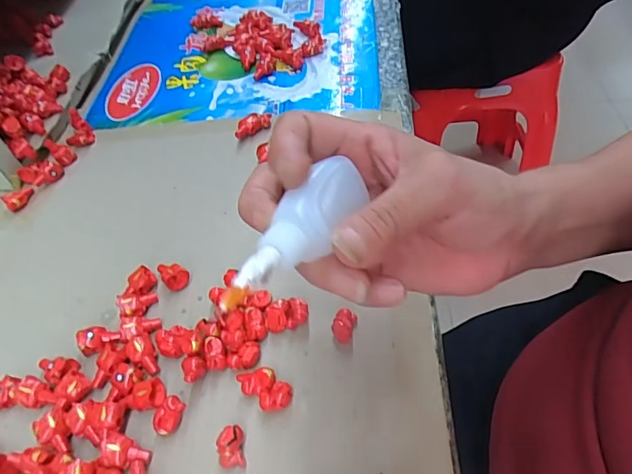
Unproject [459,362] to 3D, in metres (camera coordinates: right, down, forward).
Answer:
(0.114, 0.100, 0.369)

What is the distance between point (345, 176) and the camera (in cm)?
19.6

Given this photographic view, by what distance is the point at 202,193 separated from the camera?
0.377 m

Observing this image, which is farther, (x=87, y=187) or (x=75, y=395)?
(x=87, y=187)

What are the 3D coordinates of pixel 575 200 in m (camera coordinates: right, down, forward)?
(0.136, -0.019, 0.242)

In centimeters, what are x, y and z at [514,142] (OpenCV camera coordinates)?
(55.0, -26.1, 128.2)

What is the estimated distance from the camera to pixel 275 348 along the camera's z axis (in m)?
0.284

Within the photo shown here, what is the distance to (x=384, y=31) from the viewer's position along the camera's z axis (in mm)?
522

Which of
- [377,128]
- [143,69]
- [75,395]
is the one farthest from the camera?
[143,69]

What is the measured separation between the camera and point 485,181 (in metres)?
0.191

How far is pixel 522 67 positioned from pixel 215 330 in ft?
2.642

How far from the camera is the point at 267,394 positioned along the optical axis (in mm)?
256

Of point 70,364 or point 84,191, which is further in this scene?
point 84,191

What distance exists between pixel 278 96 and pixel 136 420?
0.307 m

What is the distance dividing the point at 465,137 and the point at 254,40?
1.011 metres

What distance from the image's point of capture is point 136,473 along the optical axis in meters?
0.238

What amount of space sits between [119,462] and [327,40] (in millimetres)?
428

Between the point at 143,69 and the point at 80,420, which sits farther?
the point at 143,69

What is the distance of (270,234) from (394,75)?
350 millimetres

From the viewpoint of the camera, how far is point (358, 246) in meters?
0.177

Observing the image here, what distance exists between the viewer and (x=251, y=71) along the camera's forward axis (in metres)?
0.478

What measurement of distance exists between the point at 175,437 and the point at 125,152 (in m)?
0.264

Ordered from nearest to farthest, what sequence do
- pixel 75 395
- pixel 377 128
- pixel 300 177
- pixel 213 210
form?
pixel 300 177
pixel 377 128
pixel 75 395
pixel 213 210
